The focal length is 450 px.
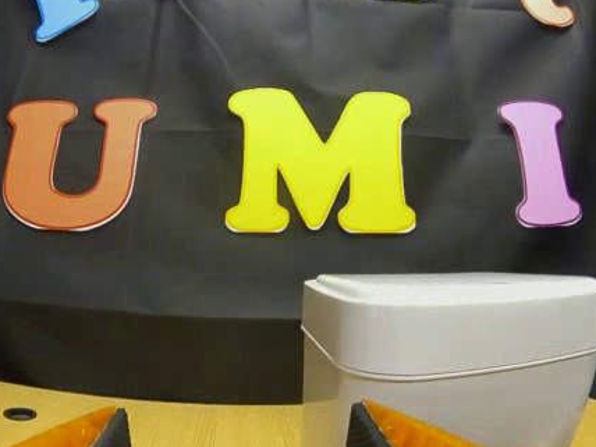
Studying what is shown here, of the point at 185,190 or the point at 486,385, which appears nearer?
the point at 486,385

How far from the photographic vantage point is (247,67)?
0.775m

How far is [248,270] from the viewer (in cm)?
72.6

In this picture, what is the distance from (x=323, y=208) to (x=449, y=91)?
0.374m

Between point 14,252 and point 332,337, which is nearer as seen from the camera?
point 332,337

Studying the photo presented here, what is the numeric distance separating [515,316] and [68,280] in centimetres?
68.4

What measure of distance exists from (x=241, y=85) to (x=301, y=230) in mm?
316

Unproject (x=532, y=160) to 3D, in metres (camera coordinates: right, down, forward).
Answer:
(0.468, -0.139, 0.787)

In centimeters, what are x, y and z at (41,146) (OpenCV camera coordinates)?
(-46.2, -16.1, 70.0)

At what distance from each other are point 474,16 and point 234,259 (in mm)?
788

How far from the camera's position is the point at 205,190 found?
0.735m

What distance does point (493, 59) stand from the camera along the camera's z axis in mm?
831

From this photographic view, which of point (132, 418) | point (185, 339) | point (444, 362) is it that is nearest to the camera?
point (444, 362)

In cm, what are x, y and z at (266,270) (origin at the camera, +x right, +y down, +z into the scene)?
(-5.1, 8.9, 73.0)

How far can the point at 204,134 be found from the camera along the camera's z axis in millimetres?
749

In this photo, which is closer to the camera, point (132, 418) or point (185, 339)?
point (132, 418)

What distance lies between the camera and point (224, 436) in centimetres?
53.2

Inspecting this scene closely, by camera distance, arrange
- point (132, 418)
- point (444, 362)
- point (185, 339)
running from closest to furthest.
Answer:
point (444, 362) → point (132, 418) → point (185, 339)

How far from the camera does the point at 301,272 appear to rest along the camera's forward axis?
737 millimetres

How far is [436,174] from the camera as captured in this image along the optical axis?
0.784m

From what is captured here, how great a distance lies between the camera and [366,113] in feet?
2.567

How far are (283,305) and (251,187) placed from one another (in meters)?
0.231

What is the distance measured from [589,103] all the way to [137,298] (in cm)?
103.0
